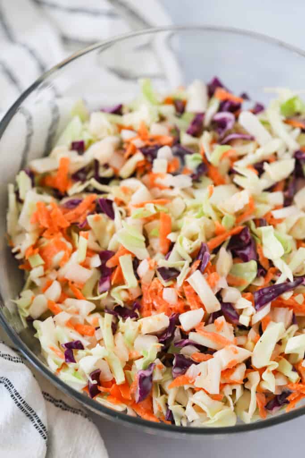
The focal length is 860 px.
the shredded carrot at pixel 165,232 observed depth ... 0.554 m.
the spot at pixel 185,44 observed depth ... 0.696 m.
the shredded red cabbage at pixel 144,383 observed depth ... 0.509 m.
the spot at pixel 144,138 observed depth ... 0.610 m.
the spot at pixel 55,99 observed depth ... 0.638 m.
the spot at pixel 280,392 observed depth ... 0.520 m.
